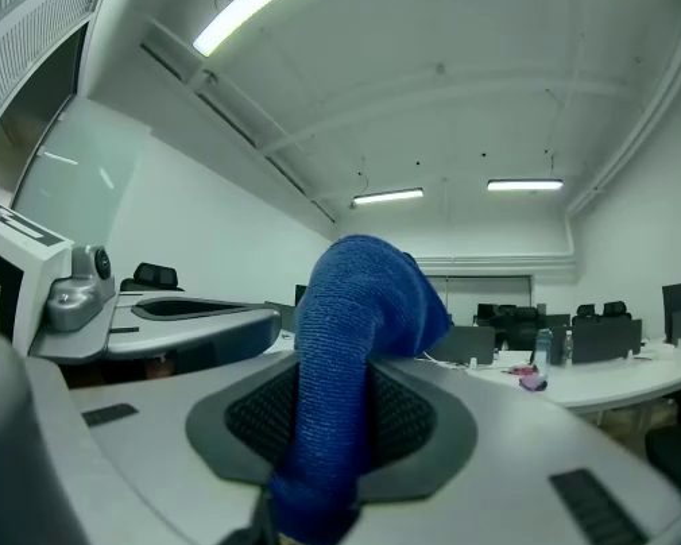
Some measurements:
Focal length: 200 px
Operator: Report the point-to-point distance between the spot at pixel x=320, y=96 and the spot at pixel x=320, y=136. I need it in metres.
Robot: 0.71
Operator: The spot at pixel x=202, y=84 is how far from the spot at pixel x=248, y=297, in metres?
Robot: 3.11
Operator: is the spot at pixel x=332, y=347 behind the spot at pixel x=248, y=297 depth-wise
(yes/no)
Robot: No
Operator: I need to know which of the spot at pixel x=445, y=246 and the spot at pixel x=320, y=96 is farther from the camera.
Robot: spot at pixel x=445, y=246
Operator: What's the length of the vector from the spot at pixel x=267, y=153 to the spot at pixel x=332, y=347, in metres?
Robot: 3.75
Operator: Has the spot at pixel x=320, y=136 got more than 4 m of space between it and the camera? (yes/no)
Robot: No
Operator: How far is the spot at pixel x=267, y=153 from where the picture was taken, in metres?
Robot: 2.98
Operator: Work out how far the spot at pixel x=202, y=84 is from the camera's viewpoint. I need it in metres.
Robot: 1.68
